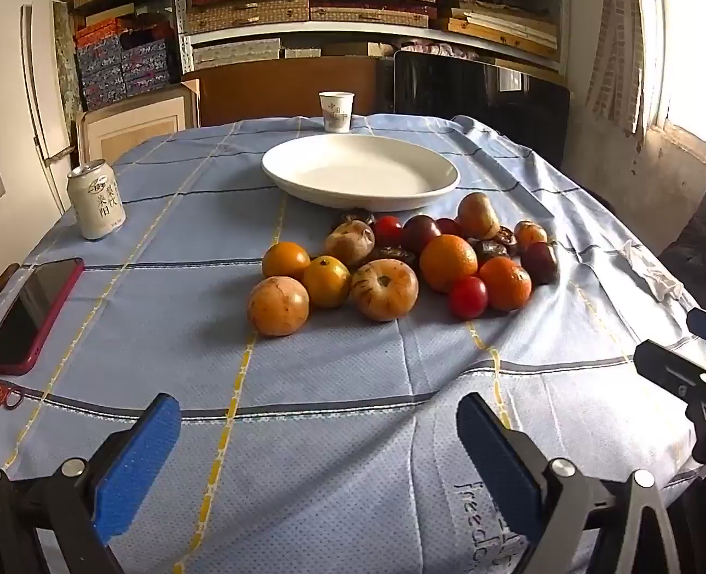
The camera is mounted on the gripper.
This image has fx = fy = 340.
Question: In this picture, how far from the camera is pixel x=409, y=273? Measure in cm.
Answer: 23.8 centimetres.

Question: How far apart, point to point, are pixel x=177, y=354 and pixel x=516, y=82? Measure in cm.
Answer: 174.5 centimetres.

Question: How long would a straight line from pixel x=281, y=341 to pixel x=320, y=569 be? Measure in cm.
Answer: 14.9 centimetres.

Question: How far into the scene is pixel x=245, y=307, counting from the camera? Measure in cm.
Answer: 25.0 centimetres.

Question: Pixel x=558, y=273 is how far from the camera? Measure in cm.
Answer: 29.3 centimetres.

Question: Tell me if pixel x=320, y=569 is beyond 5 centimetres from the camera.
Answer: Yes.

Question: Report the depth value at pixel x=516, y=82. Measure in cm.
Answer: 126.8 centimetres.

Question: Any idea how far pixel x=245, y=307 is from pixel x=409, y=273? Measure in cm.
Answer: 12.6 centimetres.

